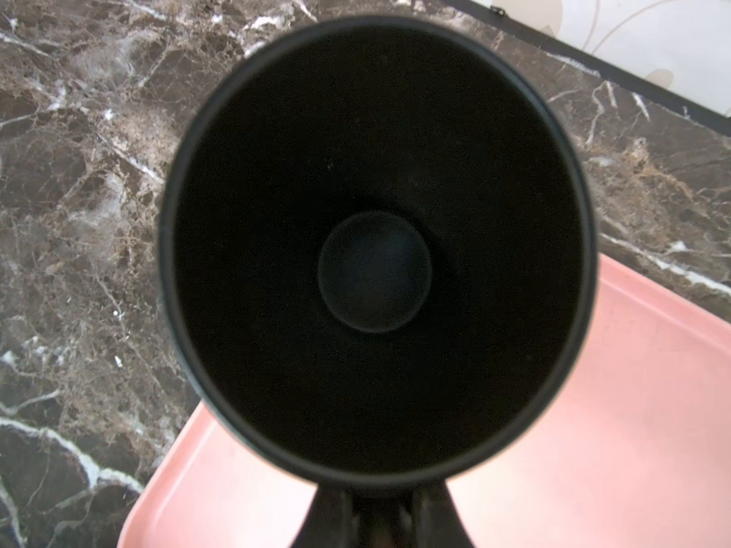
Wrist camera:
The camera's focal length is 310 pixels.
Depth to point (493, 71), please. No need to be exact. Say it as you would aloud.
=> seven centimetres
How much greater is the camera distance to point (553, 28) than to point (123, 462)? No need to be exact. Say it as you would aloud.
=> five centimetres
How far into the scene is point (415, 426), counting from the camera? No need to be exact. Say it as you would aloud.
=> seven centimetres
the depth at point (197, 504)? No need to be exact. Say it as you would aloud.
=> seventeen centimetres
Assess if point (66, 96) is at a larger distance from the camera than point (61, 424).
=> yes
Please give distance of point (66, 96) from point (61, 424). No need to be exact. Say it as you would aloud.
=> twenty-two centimetres
